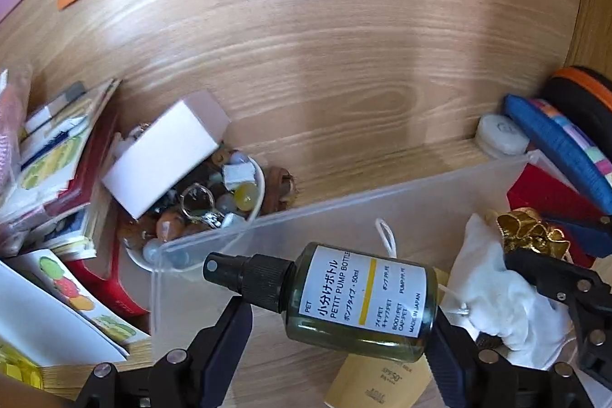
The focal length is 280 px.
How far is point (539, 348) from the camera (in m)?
0.11
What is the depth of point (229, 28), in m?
0.14
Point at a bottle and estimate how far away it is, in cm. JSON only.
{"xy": [337, 298], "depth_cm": 9.0}
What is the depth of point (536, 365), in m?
0.11
